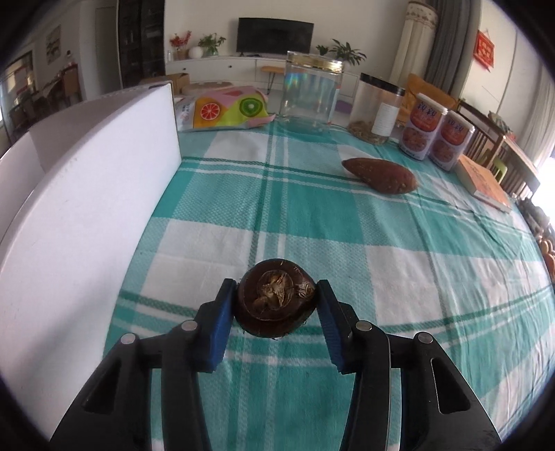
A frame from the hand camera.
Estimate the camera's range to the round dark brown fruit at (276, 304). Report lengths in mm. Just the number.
99

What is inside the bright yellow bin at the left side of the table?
The bin at the left is white, not yellow, and its contents can't be seen.

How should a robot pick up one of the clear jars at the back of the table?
Grip its sides gently and keep it upright.

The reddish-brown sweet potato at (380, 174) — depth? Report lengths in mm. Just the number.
220

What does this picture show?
A black two-fingered gripper holds a round dark brown item over a teal table, with a white bin at the left and jars, a colorful bag and a reddish-brown elongated item farther back.

